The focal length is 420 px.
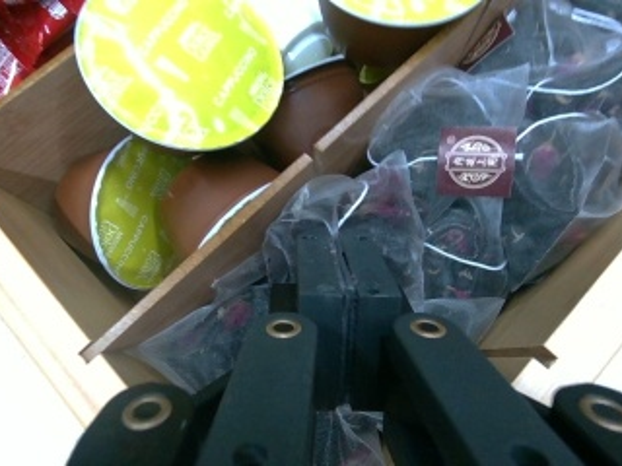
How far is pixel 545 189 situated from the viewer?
0.117 meters

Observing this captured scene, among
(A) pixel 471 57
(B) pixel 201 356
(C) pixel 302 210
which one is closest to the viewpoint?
(C) pixel 302 210

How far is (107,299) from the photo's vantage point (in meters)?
0.128

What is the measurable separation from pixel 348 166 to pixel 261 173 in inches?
1.04

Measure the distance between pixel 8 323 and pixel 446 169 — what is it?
0.390ft

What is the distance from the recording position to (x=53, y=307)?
0.092 metres

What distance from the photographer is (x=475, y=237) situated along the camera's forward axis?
0.411ft

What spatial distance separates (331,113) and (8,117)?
3.62 inches

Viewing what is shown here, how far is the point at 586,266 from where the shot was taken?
0.353 ft

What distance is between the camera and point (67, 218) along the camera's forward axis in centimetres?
12.9

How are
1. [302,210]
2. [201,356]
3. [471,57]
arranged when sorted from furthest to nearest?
1. [471,57]
2. [201,356]
3. [302,210]

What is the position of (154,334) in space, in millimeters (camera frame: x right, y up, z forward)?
(-40, -26, 107)

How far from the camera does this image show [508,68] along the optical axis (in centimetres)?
12.6

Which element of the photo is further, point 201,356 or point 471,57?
point 471,57

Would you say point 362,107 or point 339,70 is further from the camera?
point 339,70

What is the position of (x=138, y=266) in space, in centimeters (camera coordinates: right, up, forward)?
(-5.5, -1.1, 13.3)

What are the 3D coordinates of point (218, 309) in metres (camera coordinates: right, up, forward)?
(-0.026, -0.021, 0.116)

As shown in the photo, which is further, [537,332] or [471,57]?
[471,57]

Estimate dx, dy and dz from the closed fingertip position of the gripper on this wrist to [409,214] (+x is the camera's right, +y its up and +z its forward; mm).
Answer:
(23, 11, 3)

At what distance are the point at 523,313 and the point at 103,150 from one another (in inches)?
5.32

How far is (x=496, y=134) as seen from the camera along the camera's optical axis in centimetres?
12.3

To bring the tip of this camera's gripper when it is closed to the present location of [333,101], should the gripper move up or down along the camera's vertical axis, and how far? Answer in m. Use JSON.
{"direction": "up", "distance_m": 0.047}

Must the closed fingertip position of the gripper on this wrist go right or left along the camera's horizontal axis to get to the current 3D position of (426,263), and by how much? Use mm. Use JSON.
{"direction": "right", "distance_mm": 29}

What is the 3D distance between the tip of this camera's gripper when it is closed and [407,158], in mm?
40

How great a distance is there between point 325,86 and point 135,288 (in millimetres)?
88

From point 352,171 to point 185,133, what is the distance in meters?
0.054

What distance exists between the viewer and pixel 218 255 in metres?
0.104
